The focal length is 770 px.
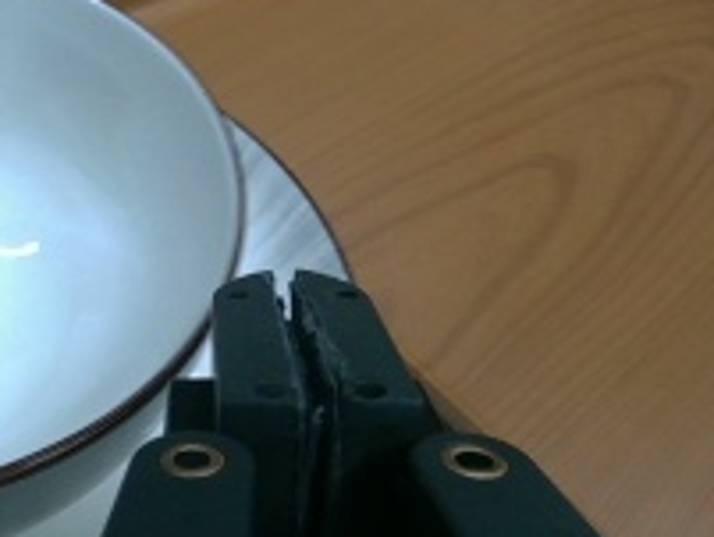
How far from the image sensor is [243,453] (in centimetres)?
7.1

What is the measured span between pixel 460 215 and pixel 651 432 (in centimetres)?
7.9

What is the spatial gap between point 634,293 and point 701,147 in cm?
9.1

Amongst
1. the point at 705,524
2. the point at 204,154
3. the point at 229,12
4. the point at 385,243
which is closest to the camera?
the point at 204,154

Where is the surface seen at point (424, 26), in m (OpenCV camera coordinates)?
(0.024, -0.092, 0.305)

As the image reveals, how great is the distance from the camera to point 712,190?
29.1 cm

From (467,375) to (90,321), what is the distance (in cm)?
9.7

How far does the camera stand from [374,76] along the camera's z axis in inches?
10.86

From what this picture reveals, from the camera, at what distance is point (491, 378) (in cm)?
20.6

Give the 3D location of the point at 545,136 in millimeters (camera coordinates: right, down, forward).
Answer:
(63, -45, 282)

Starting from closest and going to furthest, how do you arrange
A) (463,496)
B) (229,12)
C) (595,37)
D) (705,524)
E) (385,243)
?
1. (463,496)
2. (705,524)
3. (385,243)
4. (229,12)
5. (595,37)

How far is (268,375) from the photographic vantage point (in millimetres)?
82

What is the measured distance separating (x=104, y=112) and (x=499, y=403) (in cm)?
11.9

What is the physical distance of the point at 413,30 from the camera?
0.991 ft

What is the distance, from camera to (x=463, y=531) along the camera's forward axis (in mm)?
63

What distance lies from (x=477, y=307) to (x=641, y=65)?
6.45 inches

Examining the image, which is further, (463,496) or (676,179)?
(676,179)

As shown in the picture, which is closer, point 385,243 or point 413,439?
point 413,439

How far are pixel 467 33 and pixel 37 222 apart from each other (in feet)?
0.661

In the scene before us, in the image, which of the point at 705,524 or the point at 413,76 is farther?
the point at 413,76

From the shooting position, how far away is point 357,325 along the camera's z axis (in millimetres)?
96

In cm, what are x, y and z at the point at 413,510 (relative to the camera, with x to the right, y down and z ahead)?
(0.5, 2.2, 7.0)

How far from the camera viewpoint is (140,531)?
59mm
